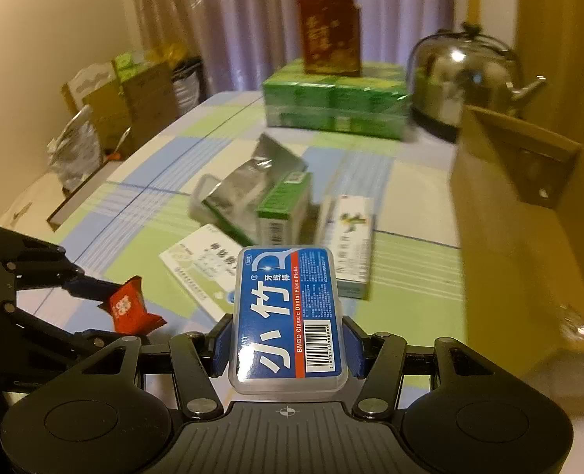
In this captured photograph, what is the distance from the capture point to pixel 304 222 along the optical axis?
310mm

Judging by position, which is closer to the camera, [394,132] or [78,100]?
[394,132]

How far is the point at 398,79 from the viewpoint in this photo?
465 mm

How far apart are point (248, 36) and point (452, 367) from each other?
1.594 m

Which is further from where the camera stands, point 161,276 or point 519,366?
point 161,276

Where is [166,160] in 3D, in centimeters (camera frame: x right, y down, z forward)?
(-22.3, -14.0, 47.9)

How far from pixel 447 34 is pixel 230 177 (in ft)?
1.703

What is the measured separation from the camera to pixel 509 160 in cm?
31.0

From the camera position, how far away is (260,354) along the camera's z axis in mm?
112

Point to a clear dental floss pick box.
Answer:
(285, 320)

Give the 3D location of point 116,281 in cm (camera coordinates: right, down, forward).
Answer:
(-20.1, 4.9, 28.8)

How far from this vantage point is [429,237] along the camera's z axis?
30.7 centimetres

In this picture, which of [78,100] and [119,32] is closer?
[78,100]

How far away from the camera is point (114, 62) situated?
3.534 ft

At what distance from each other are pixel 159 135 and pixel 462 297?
0.619 m

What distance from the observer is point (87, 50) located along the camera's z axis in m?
1.129

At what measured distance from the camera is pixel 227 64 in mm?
1371

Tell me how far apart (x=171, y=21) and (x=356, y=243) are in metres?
1.823
